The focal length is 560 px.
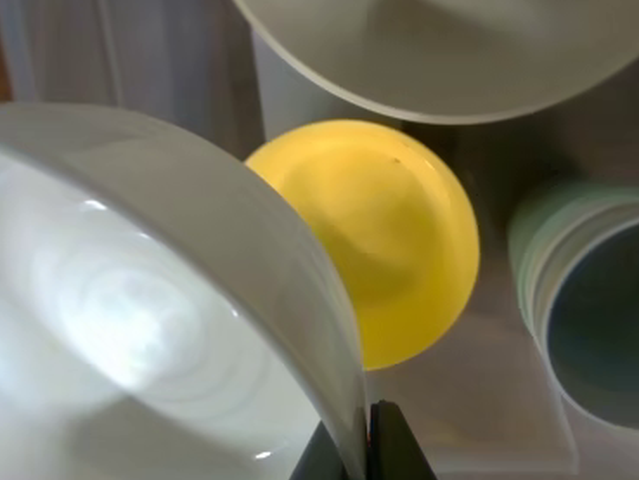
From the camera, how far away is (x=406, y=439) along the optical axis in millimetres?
78

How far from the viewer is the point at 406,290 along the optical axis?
0.992ft

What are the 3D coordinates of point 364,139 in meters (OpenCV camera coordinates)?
(0.023, -0.050, 0.281)

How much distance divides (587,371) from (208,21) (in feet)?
0.793

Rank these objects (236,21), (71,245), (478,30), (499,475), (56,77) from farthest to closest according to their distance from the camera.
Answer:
(499,475) → (56,77) → (236,21) → (478,30) → (71,245)

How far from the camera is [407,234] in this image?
0.298 meters

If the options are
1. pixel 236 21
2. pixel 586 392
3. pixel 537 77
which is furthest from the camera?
pixel 236 21

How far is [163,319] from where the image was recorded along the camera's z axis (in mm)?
138

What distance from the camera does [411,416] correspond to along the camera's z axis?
1.122 feet

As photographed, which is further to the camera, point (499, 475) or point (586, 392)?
point (499, 475)

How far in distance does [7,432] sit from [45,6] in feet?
0.777

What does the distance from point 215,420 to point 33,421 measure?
0.144 feet

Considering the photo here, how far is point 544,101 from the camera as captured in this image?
0.211 m

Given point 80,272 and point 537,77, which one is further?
point 537,77

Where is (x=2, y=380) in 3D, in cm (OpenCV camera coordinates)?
(-7.6, 3.4, 14.2)

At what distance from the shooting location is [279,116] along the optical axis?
0.976 ft

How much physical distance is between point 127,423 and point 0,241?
0.177ft

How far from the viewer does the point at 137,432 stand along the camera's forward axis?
0.148 m

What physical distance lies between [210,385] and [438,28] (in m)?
0.191

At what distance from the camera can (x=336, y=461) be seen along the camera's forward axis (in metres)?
0.072

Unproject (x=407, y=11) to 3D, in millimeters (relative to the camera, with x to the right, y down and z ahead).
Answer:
(41, -106, 257)

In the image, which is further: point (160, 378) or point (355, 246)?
point (355, 246)
